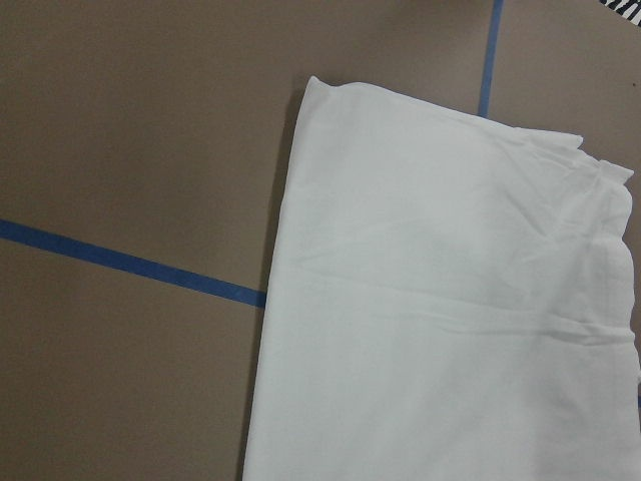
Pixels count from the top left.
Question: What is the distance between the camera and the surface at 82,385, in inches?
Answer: Somewhere near 9.9 in.

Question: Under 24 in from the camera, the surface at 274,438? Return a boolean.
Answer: True

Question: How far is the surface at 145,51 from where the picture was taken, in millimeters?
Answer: Its depth is about 301 mm.

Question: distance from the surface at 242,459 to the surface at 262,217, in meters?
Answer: Roughly 0.148 m in a straight line.

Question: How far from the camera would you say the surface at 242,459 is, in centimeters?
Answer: Roughly 27.3 cm.

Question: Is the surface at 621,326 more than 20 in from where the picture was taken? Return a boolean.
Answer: False

